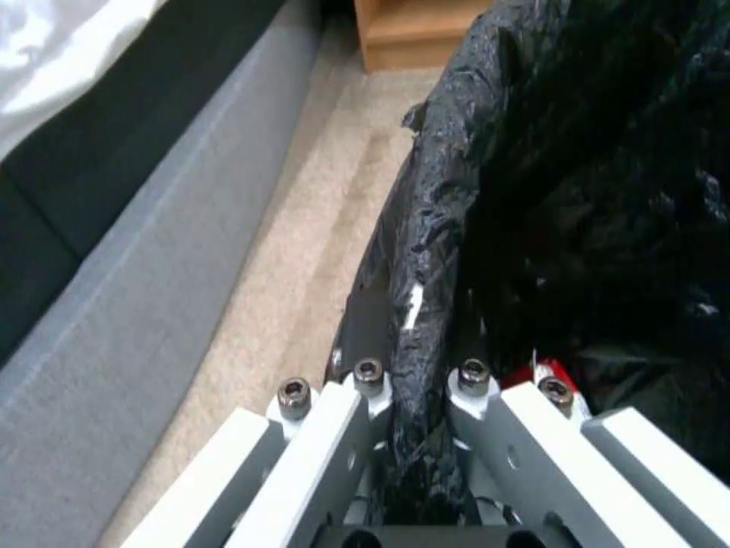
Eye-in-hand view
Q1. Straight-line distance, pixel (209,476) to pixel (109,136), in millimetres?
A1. 458mm.

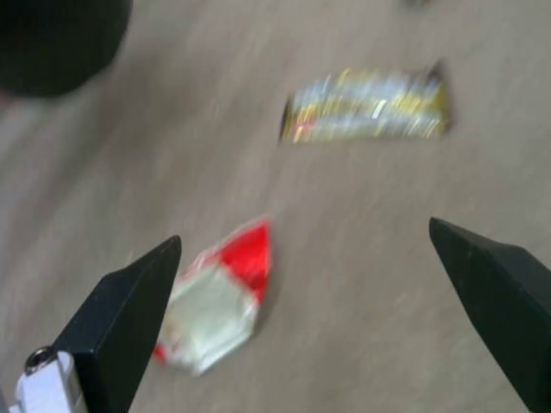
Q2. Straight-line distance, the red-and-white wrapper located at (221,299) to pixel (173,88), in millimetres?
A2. 344mm.

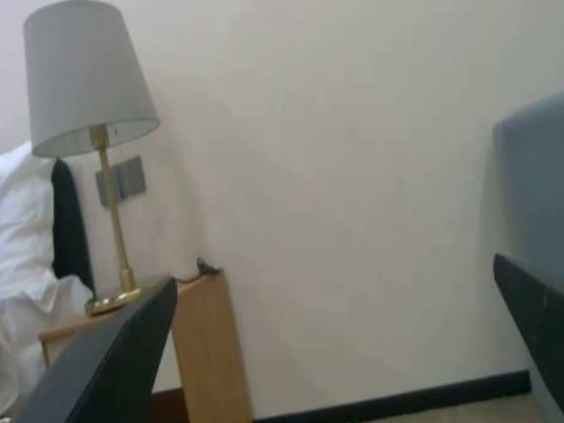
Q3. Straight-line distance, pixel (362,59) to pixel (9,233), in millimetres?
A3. 1094mm.

